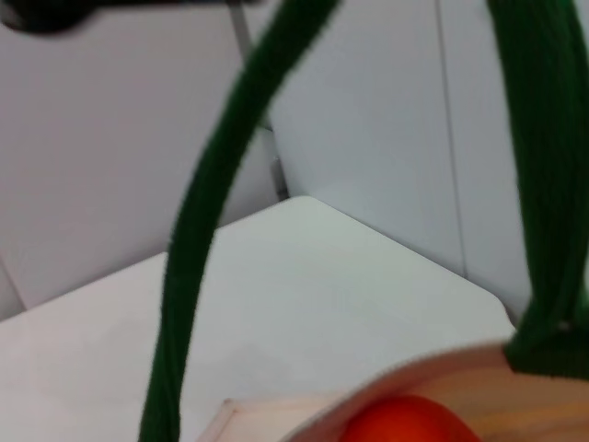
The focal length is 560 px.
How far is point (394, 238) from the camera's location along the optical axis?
2.036ft

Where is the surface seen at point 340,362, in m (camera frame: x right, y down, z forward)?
(0.033, 0.117, 0.466)

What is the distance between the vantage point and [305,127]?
711mm

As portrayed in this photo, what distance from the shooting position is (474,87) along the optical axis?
1.426ft

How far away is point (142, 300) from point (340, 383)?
0.289 metres

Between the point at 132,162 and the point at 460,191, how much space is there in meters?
0.424

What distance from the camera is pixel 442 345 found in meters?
0.455

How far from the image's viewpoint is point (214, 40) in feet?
2.401

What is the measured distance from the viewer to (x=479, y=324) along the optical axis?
18.41 inches

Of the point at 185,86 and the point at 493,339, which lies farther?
the point at 185,86

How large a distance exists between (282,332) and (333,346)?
57mm

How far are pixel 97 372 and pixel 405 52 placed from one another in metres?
0.410

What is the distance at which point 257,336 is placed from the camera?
52.3 centimetres

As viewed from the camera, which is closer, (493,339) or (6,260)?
(493,339)

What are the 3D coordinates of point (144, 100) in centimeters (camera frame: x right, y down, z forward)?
(-19.6, -15.3, 70.6)

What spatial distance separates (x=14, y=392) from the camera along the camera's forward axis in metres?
0.537

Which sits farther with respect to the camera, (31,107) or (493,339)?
(31,107)

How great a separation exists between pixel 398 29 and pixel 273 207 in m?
0.348

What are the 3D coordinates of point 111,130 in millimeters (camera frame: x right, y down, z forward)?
(-234, -114, 695)

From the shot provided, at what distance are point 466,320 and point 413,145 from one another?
168mm

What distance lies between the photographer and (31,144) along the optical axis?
0.657 meters
